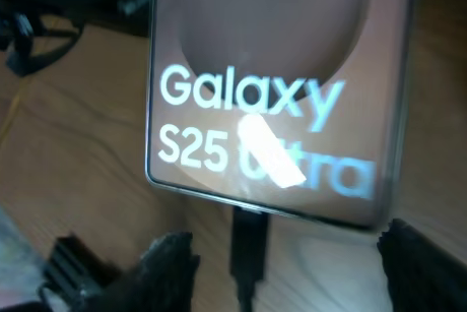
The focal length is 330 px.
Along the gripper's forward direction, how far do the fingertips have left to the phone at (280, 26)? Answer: 0.8 in
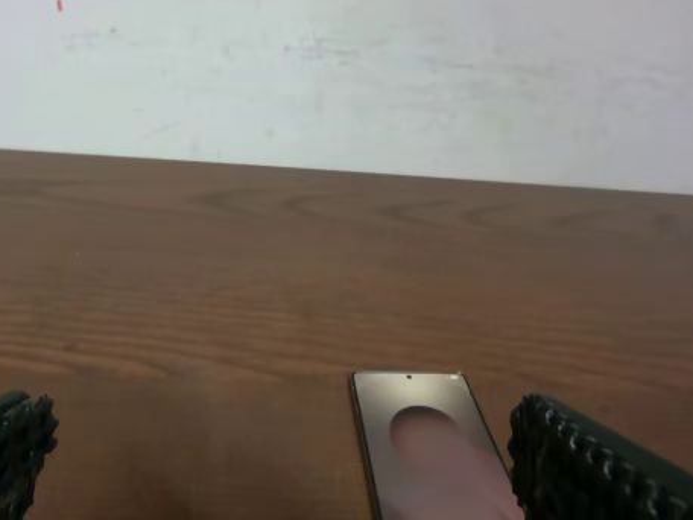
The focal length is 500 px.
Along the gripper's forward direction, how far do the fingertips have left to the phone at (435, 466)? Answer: 4.8 in
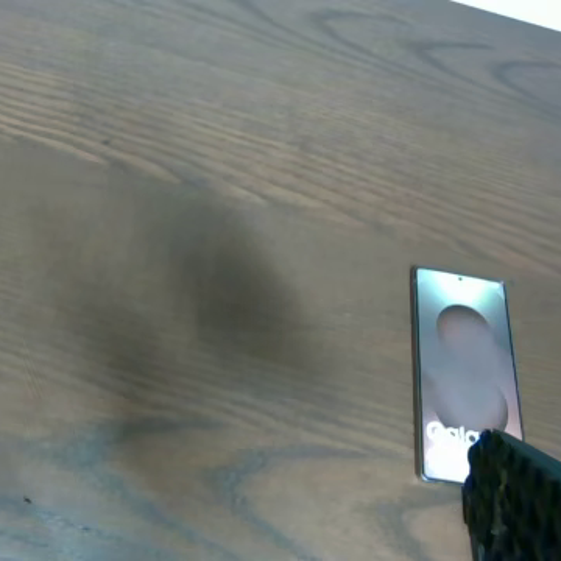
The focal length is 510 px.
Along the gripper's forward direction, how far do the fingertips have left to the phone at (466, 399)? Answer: 8.8 in
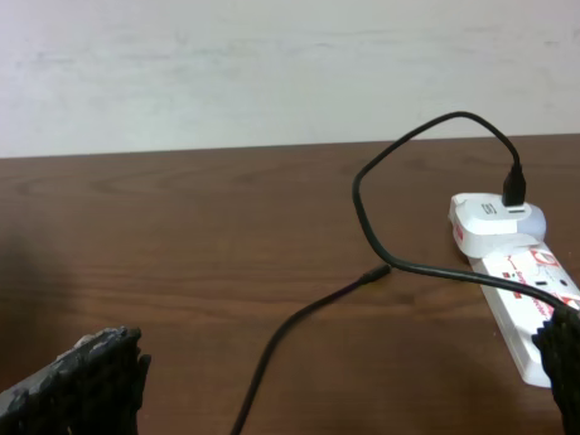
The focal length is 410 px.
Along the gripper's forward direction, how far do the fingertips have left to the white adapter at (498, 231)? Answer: 8.6 in
